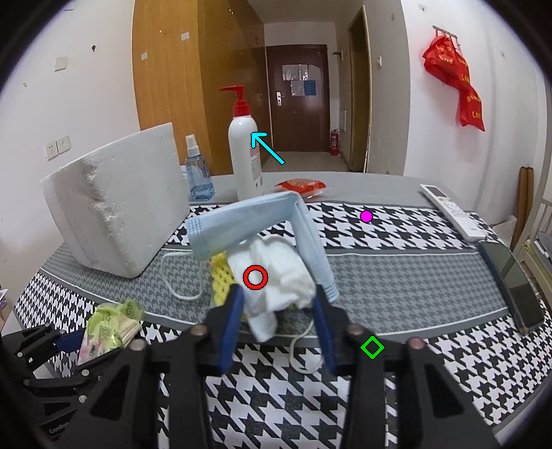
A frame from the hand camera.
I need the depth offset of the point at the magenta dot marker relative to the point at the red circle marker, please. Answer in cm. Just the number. 16.7
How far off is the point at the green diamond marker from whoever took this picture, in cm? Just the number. 6.3
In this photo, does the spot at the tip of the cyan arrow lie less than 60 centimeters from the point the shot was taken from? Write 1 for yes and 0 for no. 1
